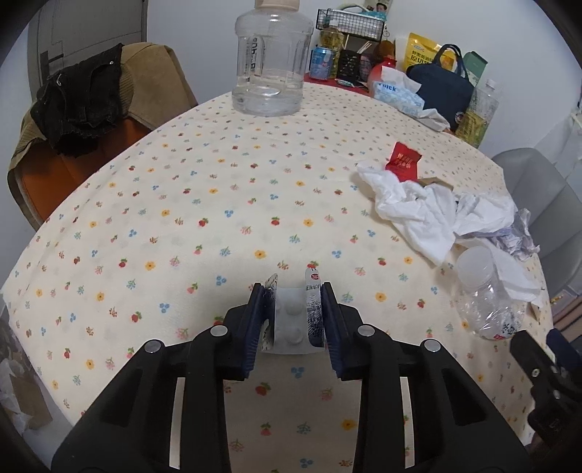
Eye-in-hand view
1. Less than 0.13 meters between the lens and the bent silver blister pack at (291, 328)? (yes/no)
yes
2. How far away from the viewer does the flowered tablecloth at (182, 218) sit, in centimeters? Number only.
16.6
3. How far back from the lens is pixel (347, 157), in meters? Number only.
0.257
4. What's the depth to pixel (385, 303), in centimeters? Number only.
14.0
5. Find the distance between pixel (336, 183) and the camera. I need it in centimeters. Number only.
21.8
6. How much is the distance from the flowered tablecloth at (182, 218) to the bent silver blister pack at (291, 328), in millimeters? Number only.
124
